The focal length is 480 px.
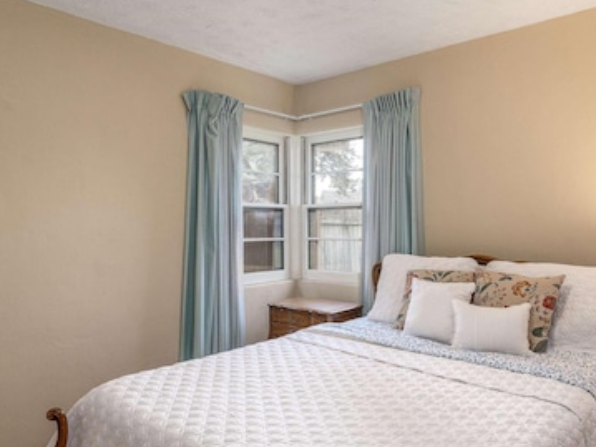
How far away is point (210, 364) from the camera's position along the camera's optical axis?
2143 millimetres

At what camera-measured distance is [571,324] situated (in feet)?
7.85

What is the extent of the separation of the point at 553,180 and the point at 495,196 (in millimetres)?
351

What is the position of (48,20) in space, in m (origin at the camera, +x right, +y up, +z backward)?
(-1.40, 1.13, -2.70)

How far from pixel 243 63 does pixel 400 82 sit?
119cm

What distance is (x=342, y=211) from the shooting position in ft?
13.2

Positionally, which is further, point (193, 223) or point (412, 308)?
point (193, 223)

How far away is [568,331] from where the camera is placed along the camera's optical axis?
2.39 m

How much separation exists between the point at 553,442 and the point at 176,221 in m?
2.55

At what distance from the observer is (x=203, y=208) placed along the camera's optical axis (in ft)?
11.0

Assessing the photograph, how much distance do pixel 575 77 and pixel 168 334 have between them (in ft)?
9.84

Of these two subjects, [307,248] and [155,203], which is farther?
[307,248]

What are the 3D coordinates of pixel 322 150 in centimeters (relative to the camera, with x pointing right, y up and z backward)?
(21, 63, -417)

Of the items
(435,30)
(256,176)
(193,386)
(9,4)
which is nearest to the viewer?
(193,386)

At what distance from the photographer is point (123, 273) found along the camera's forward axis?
3040 millimetres

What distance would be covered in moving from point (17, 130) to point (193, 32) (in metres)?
1.20

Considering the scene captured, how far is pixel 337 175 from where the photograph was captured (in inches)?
160

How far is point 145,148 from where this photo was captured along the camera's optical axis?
3145 mm

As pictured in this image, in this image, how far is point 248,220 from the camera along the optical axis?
3934mm

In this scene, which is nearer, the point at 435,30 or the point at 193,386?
the point at 193,386

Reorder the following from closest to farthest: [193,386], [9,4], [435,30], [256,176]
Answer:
1. [193,386]
2. [9,4]
3. [435,30]
4. [256,176]

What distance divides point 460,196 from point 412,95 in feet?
2.62

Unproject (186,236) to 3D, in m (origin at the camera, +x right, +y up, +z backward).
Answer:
(-0.78, -0.09, -3.34)
